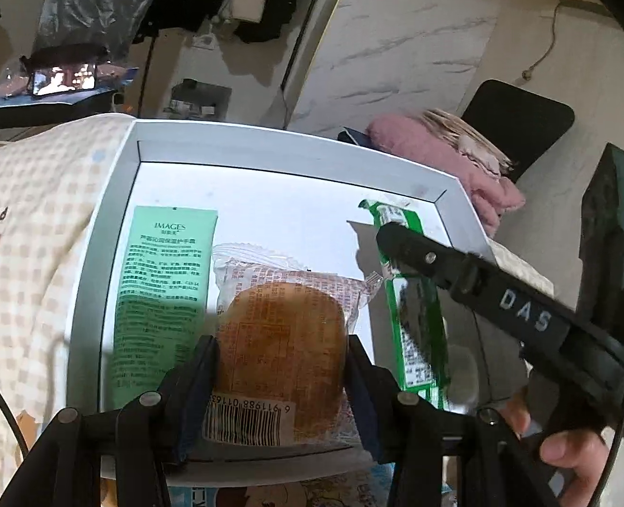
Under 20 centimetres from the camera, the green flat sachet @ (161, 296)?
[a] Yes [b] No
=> a
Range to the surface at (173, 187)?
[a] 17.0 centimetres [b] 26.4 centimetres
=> a
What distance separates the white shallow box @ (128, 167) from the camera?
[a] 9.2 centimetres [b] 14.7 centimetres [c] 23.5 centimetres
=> b
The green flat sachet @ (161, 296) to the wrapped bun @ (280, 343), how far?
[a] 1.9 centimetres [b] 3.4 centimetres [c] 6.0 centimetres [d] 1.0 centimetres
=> c
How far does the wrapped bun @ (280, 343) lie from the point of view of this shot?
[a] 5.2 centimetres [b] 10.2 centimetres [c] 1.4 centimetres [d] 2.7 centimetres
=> b
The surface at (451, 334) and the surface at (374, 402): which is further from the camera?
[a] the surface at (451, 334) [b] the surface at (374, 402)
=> a
